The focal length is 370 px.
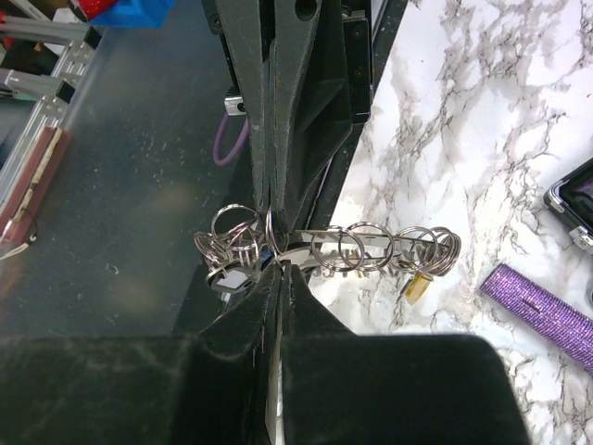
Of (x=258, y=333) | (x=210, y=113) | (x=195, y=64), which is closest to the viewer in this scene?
(x=258, y=333)

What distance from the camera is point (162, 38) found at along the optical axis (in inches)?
24.75

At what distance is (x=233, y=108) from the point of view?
0.199 m

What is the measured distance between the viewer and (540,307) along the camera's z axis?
337 millimetres

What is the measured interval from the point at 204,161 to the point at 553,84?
459 millimetres

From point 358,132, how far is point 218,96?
22.9 cm

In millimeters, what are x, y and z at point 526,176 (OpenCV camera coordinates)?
(257, -54, 406)

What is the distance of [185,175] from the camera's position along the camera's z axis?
53.8cm

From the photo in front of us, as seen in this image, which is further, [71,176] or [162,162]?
[71,176]

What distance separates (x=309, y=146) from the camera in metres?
0.158

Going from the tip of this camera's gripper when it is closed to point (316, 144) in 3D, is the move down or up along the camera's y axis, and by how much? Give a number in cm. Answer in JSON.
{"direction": "up", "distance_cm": 5.6}

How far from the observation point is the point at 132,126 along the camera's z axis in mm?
595

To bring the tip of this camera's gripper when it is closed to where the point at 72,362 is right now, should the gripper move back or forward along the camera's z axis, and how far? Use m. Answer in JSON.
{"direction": "back", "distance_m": 0.117}

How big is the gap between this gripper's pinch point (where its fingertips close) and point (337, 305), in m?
0.294

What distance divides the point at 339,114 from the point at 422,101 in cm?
34.1

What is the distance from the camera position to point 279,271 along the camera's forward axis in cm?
13.6

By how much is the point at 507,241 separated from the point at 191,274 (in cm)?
38.8

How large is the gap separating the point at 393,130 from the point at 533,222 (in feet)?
0.635

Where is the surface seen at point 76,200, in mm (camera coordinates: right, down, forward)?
(-362, -39, 587)

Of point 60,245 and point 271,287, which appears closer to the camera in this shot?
point 271,287

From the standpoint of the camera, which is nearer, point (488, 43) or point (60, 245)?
point (488, 43)

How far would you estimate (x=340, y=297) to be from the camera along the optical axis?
0.429 m

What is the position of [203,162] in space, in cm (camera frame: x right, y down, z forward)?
(-14.0, -9.1, 53.5)

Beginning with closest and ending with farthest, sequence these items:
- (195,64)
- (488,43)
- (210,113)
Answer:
1. (488,43)
2. (210,113)
3. (195,64)

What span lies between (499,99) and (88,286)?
2.017 ft

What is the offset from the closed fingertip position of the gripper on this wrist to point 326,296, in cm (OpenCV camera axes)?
(3.9, 6.6, 28.5)

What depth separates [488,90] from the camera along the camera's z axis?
44.4cm
